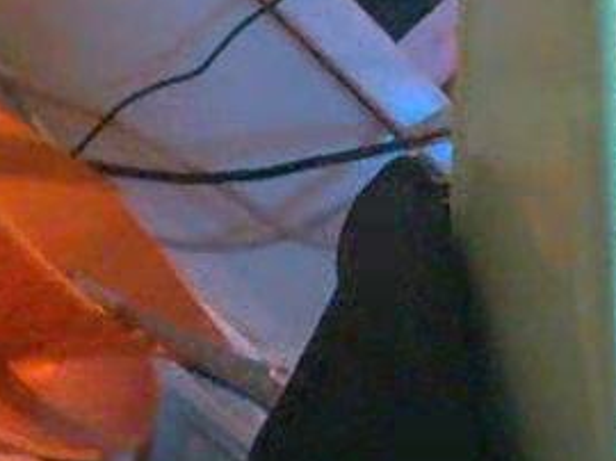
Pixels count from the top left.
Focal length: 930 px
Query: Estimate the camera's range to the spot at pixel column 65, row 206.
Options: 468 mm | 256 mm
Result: 468 mm
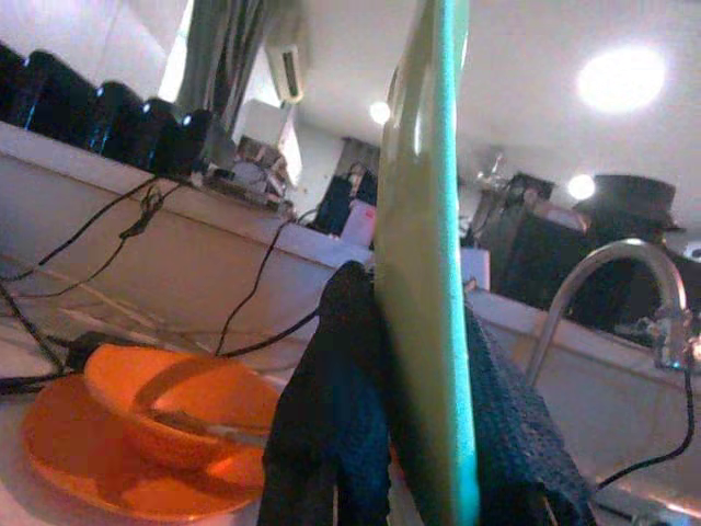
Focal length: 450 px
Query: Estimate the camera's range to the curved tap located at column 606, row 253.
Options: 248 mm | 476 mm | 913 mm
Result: 476 mm
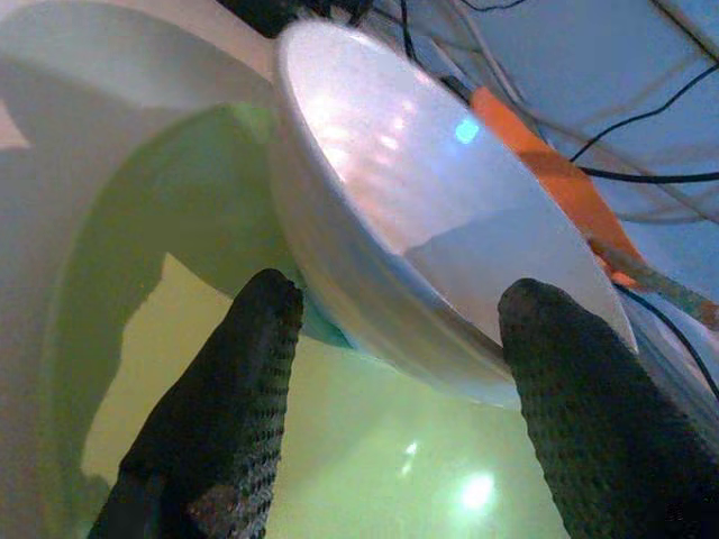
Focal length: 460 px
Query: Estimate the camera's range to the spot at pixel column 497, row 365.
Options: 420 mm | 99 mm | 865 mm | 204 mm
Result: 99 mm
